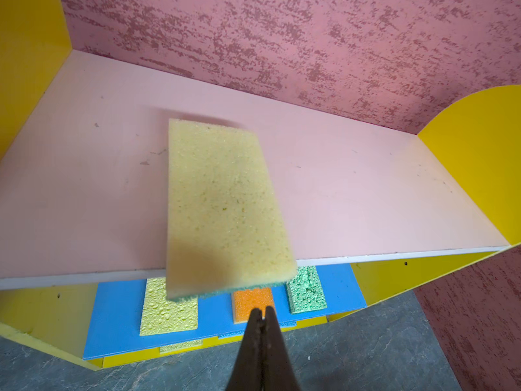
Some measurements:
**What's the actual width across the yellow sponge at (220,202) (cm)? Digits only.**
6.8

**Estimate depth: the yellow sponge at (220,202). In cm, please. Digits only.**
13.2

